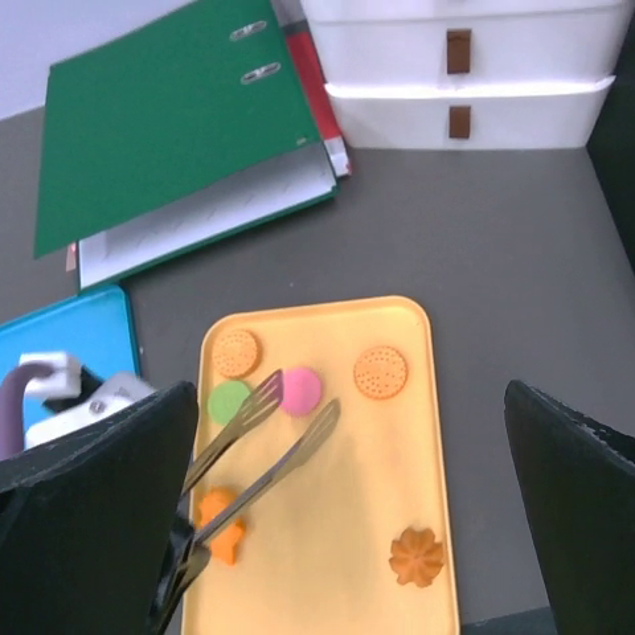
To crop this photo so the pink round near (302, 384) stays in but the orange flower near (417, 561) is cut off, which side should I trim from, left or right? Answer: right
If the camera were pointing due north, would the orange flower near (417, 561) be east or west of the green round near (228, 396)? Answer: east
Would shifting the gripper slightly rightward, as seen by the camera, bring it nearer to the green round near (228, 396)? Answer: no
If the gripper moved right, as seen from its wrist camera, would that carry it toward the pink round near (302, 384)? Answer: no
